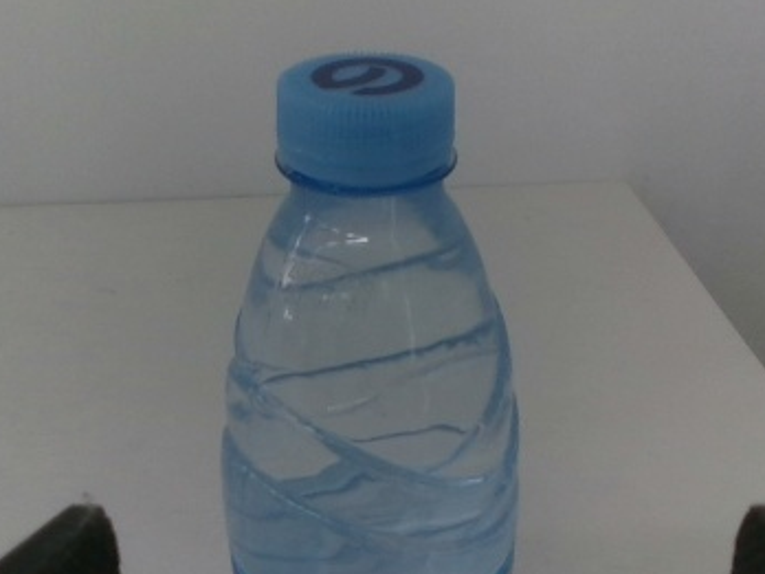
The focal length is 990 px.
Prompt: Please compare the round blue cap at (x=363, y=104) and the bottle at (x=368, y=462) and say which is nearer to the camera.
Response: The round blue cap.

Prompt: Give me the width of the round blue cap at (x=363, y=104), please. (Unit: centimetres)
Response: 2.9 cm.

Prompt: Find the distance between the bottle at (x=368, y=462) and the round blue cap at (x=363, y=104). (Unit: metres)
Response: 0.070 m.

